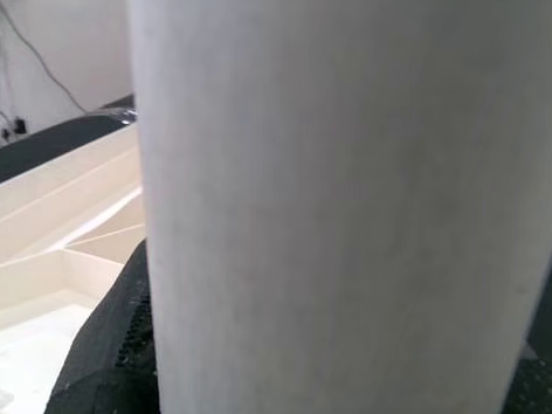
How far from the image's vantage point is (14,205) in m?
0.350

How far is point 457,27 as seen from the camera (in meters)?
0.040

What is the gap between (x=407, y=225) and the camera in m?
0.048

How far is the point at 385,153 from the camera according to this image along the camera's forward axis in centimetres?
4.5

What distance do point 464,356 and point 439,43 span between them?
0.120 ft

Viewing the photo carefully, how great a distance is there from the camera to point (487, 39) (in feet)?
0.135

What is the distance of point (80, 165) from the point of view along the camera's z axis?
0.413m

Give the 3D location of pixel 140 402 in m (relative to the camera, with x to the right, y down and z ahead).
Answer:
(-0.018, 0.025, 0.062)

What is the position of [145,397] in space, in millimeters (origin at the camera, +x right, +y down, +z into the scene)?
(-17, 25, 62)

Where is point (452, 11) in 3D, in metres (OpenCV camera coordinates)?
(0.015, -0.016, 0.040)

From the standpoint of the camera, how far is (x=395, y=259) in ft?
0.164

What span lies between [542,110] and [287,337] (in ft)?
0.114

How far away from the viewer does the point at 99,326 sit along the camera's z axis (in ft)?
0.216

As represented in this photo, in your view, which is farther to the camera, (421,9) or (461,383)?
(461,383)

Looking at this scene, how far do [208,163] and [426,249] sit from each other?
0.079 feet

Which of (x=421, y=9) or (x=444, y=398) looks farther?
(x=444, y=398)

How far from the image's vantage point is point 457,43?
0.041 meters

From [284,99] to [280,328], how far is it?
26 mm
